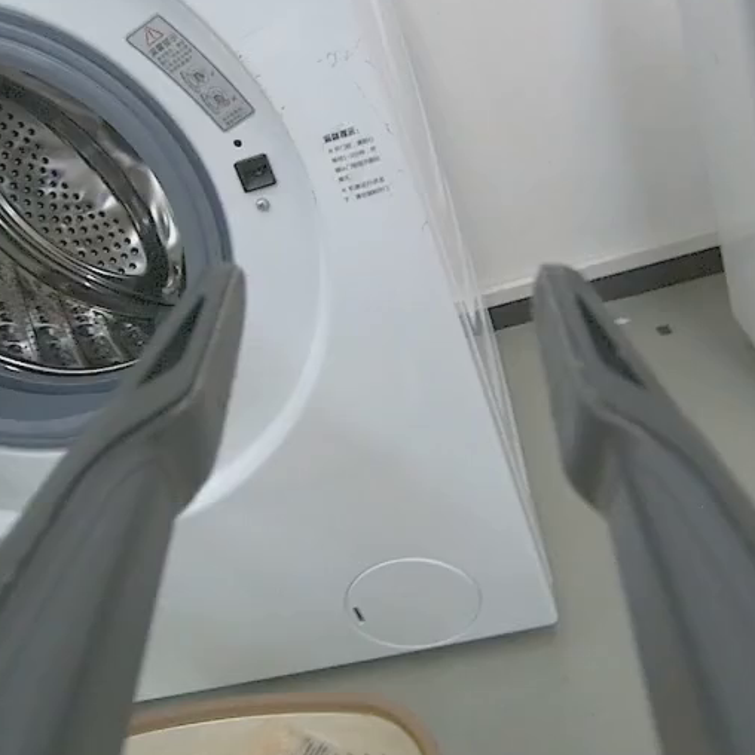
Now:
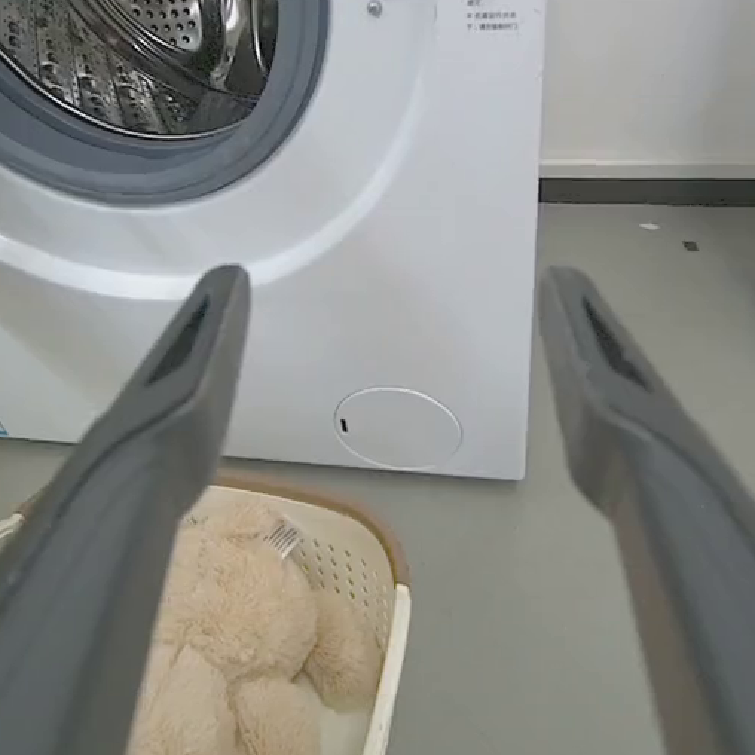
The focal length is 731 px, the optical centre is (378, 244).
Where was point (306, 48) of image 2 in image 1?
[213, 254]
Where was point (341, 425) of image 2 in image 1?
[355, 615]
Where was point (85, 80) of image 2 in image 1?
[42, 330]
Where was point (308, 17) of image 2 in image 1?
[206, 227]
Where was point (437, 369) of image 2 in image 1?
[430, 525]
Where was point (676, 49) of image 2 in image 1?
[585, 154]
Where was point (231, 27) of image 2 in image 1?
[172, 243]
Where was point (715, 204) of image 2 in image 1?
[673, 283]
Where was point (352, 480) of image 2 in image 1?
[376, 674]
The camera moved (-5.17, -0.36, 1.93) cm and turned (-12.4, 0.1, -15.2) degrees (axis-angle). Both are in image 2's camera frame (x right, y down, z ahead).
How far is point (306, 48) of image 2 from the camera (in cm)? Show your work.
Same point in image 1: (213, 254)
Lens distortion: small
With the camera's turn undone = (213, 254) rotated by (12.4, -0.1, 15.2) degrees = (232, 50)
Disparity in x = 232 - 306 = -74 px
Pixels from centre = 232 - 378 = -146 px
Depth = (focal length * move right - pixels from centre * move ahead) / disparity = (731 * (-5.17) - (-146) * 1.93) / (-74) = (-3779.27 - (-281.78)) / (-74) = -3497.49 / (-74) = 47.3 cm
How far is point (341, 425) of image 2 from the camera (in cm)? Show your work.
Same point in image 1: (355, 615)
Lens distortion: small
With the camera's turn undone = (355, 615) rotated by (12.4, -0.1, 15.2) degrees = (286, 418)
Disparity in x = 286 - 341 = -55 px
Pixels from centre = 286 - 378 = -92 px
Depth = (focal length * move right - pixels from centre * move ahead) / disparity = (731 * (-5.17) - (-92) * 1.93) / (-55) = (-3779.27 - (-177.56)) / (-55) = -3601.71 / (-55) = 65.5 cm
